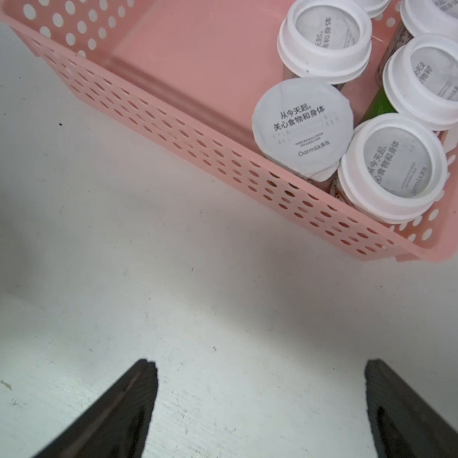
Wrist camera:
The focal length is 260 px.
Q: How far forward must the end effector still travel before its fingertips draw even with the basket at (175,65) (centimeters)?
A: About 24.5 cm, forward only.
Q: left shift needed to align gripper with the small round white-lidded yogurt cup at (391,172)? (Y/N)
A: N.
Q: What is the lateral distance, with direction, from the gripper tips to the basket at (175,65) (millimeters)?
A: For the basket at (175,65): 85 mm left.
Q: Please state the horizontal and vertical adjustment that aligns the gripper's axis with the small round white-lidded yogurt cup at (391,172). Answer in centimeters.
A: You'd move 9.2 cm right and 4.1 cm up.
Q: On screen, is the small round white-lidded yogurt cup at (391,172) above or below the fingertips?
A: The small round white-lidded yogurt cup at (391,172) appears above the fingertips in the picture.
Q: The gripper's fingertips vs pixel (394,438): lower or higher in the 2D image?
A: In the 2D image, the gripper's fingertips appear higher than pixel (394,438).
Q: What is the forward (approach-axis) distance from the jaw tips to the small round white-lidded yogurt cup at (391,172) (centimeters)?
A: Close to 11.1 cm.
